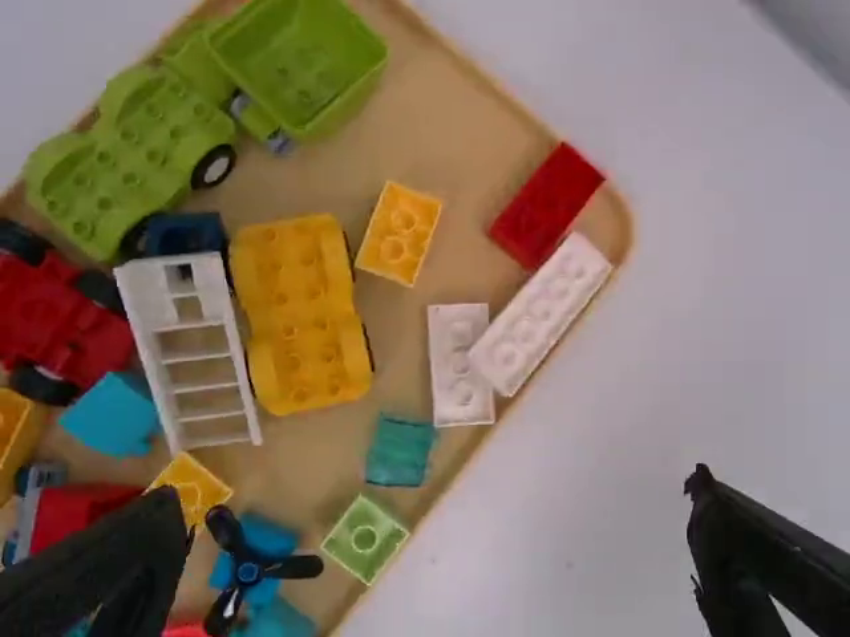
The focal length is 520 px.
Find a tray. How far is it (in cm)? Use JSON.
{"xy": [445, 128], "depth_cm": 29.7}
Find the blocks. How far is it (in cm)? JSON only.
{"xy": [538, 311], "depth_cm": 27.9}
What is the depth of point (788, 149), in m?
0.33
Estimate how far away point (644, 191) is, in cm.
31.4
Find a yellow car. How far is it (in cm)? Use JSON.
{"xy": [302, 311], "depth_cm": 25.7}
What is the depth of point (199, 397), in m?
0.26
